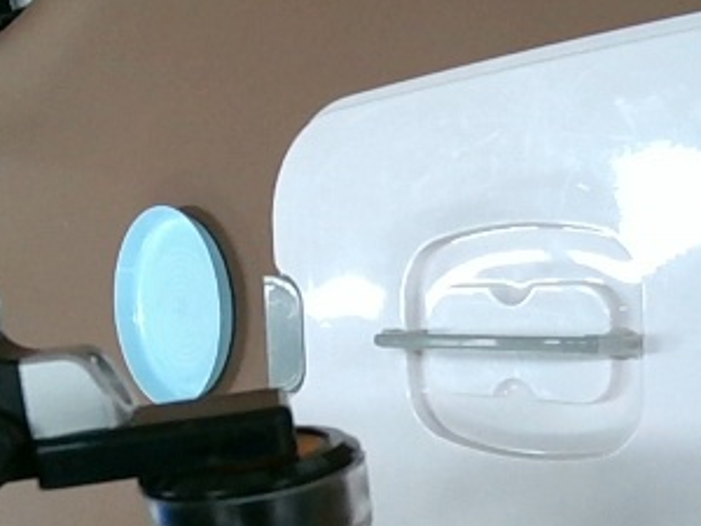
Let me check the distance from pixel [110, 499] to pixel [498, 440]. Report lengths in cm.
64.4 centimeters
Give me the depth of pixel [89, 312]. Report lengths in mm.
970 millimeters
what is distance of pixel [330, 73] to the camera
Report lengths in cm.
68.4 centimeters
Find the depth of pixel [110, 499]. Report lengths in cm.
91.9 centimeters
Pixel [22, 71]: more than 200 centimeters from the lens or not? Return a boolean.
false
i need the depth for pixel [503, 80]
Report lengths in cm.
37.4 centimeters
